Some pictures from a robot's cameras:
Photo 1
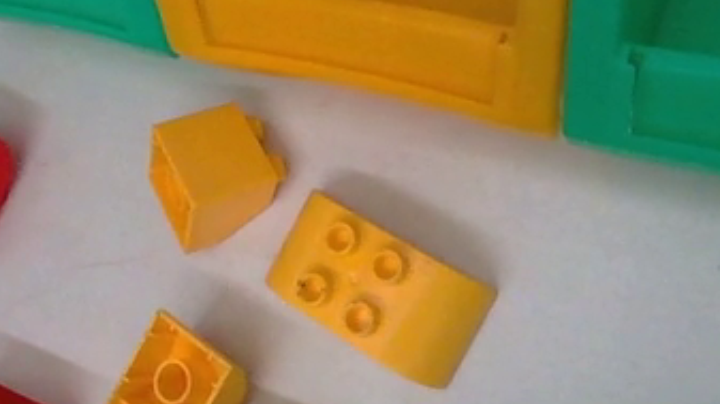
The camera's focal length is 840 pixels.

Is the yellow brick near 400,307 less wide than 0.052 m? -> yep
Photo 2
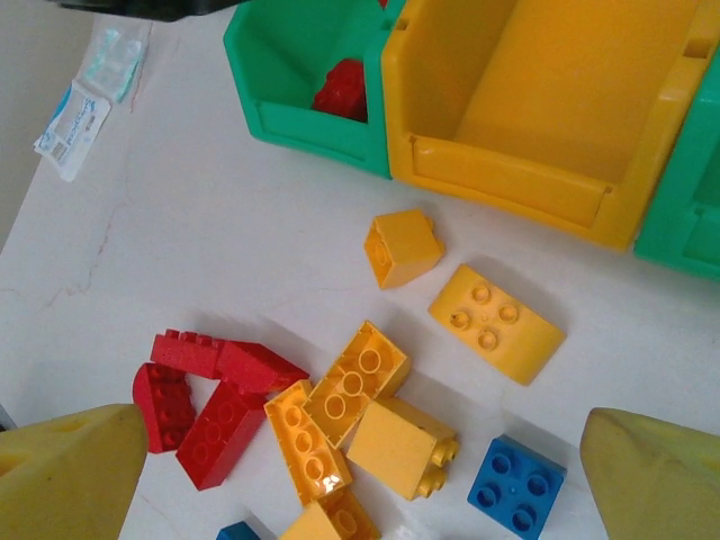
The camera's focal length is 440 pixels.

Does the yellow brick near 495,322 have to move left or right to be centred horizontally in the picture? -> left
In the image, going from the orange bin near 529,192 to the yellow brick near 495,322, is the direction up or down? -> down
